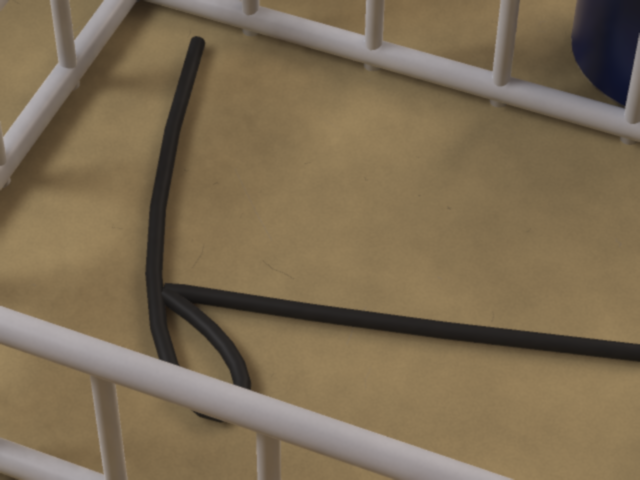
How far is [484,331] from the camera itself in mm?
555

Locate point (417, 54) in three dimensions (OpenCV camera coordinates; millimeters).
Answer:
(34, -65, 629)

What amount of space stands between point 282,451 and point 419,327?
0.060 m

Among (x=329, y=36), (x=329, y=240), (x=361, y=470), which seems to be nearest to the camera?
(x=361, y=470)

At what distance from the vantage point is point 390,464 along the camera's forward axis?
0.441m

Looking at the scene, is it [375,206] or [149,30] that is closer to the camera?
[375,206]

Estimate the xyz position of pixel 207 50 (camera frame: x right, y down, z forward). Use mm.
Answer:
(-40, -68, 645)

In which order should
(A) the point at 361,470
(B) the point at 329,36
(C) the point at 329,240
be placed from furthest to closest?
(B) the point at 329,36, (C) the point at 329,240, (A) the point at 361,470

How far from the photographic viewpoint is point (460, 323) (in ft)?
1.831

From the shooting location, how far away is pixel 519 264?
581 mm

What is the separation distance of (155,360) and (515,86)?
8.28 inches

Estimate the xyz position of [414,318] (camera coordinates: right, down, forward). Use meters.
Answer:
(0.029, 0.024, 0.559)

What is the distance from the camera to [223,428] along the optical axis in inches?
21.15

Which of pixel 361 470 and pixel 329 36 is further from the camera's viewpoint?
pixel 329 36

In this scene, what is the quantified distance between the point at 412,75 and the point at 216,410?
0.213m

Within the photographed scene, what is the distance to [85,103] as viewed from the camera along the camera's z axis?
2.057 feet

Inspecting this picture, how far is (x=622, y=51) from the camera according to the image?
0.607m

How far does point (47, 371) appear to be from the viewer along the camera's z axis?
21.67 inches

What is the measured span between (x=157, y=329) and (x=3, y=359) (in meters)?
0.048

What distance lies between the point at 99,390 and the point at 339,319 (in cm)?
11.1

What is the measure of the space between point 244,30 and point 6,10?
88 millimetres

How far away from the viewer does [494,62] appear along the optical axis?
0.615 meters

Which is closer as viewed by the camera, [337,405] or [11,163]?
[337,405]
